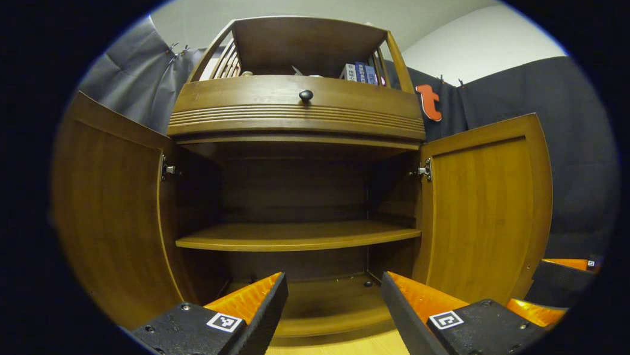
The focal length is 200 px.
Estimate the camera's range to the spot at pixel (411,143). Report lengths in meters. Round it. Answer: Approx. 0.38 meters
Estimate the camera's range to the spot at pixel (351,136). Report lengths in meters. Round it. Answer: Approx. 0.35 meters
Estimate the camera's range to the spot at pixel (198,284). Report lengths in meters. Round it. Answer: Approx. 0.32 meters
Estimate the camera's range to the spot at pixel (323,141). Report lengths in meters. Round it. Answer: Approx. 0.35 meters
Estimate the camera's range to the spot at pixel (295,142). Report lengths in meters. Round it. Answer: Approx. 0.35 meters
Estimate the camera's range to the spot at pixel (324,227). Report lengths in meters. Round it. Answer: Approx. 0.53 meters
